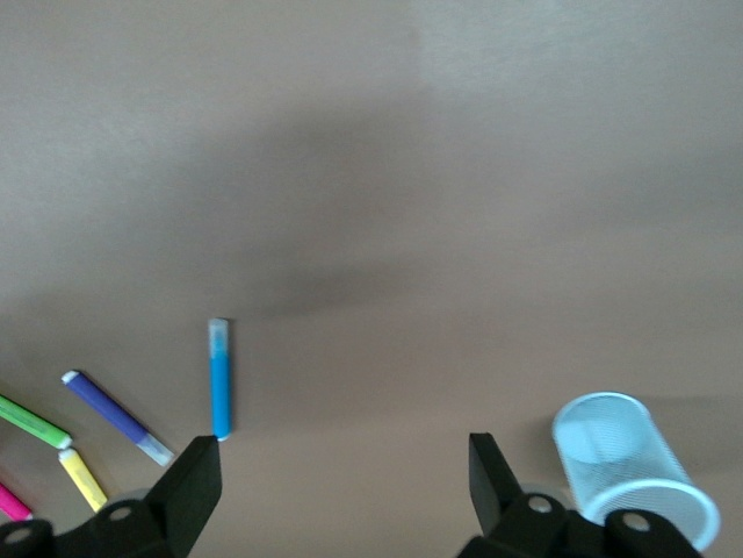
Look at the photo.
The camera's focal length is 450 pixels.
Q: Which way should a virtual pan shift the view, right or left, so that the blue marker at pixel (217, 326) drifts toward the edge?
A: Right
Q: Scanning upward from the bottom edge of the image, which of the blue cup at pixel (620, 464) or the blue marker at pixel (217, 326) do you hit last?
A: The blue marker
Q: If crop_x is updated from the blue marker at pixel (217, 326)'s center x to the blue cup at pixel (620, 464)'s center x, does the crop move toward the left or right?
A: Right
